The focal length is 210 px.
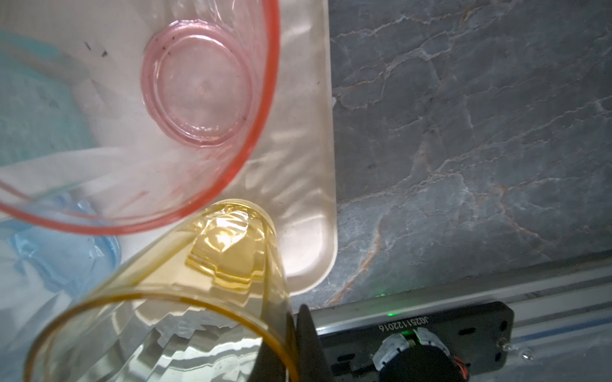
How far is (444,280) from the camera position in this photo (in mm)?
186

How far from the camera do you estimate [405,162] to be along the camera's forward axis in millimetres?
154

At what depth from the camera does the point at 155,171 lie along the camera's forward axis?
0.451 feet

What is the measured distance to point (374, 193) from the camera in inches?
6.25

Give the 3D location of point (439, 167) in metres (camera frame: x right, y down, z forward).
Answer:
(0.108, -0.017, 0.158)

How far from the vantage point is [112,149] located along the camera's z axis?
0.432ft

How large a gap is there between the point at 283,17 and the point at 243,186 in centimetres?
9.6

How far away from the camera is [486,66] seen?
142 millimetres

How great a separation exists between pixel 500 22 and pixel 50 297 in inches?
13.42

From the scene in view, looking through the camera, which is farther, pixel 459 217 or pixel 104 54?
pixel 459 217

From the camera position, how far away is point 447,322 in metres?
0.18

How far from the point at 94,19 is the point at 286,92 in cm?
10.7

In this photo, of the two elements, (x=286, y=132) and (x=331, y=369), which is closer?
(x=286, y=132)

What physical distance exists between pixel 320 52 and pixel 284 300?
0.415 feet

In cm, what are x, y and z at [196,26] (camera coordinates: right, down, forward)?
(-5.3, -8.6, 11.9)

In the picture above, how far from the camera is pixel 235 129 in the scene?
0.13m

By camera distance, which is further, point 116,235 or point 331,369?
point 331,369
